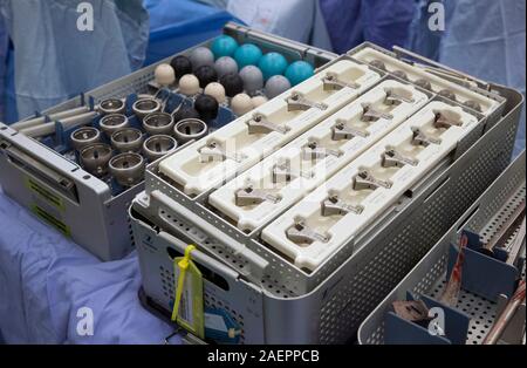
nearest pick (the white plastic instrument holder at (265, 128), the spot at pixel (237, 291)): the spot at pixel (237, 291)
nearest pick (the spot at pixel (101, 52), the metal sterilization case at (344, 272)): the metal sterilization case at (344, 272)
the yellow plastic tag camera depth: 41.2 inches
